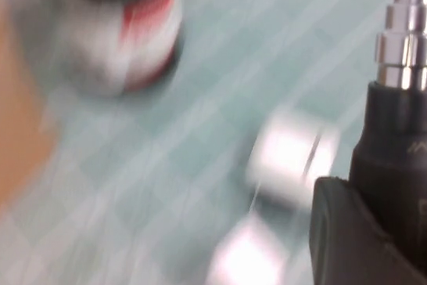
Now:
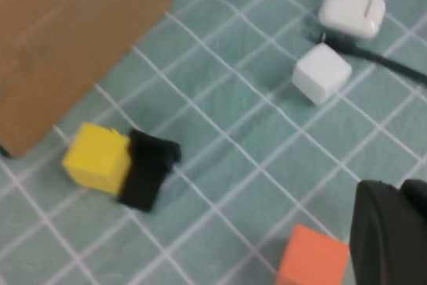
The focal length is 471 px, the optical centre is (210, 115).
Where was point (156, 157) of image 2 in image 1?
out of view
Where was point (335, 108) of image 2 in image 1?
out of view
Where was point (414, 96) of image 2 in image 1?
hidden
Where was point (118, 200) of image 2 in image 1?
out of view
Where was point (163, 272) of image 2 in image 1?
out of view
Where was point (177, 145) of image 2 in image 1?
out of view
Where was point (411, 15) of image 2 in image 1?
hidden
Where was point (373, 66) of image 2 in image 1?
hidden
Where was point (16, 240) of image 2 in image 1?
out of view
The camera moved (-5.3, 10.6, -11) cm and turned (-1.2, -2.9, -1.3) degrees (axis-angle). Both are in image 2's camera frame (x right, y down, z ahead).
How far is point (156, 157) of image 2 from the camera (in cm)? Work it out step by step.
Same point in image 1: out of view, so can't triangulate
Depth by eye: about 37.7 cm
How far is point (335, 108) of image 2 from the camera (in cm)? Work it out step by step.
Same point in image 1: out of view, so can't triangulate
Depth by eye: about 40.8 cm
